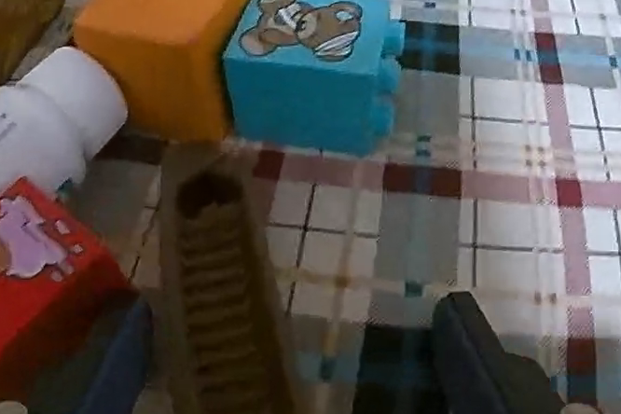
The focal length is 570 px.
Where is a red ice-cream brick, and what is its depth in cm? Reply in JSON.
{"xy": [17, 285], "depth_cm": 10.2}
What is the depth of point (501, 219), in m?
0.14
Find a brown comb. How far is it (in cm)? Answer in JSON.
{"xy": [233, 331], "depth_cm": 11.4}
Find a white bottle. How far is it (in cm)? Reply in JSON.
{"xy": [26, 128], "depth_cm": 12.7}
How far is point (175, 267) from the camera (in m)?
0.12
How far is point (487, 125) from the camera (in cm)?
15.8
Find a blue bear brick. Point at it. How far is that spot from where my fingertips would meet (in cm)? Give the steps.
Where the fingertips would meet: at (293, 311), depth ≈ 12.9 cm
Blue bear brick: at (311, 72), depth ≈ 13.5 cm
Forward = object depth - fingertip depth = 13.5 - 12.9 = 0.6 cm
Right of the fingertips ≈ 0.4 cm
Down from the fingertips ≈ -5.6 cm
Distance = √(forward² + right² + down²) = √(0.6² + 0.4² + (-5.6)²) = 5.6 cm
